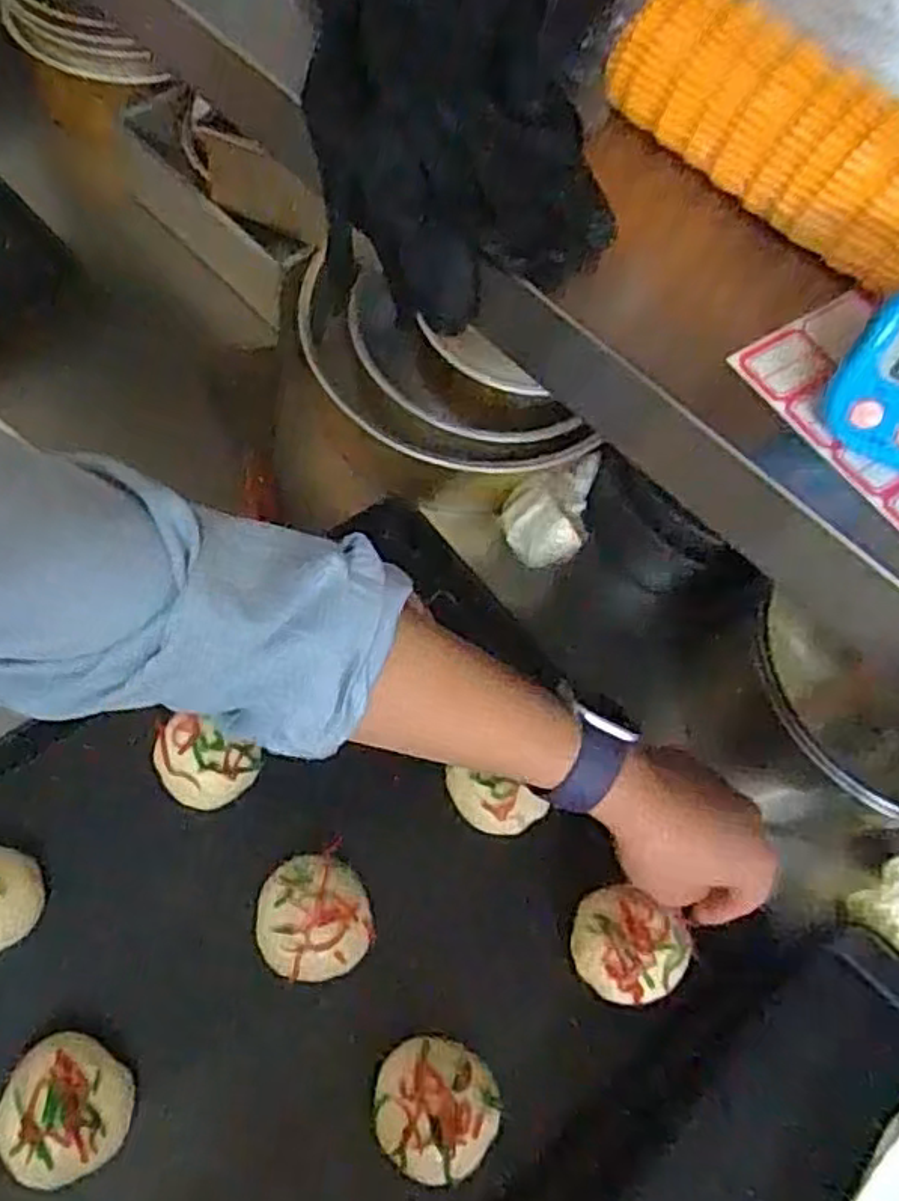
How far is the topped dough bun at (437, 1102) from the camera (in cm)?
46.9
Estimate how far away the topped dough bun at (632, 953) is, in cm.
51.5
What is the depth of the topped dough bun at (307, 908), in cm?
50.4
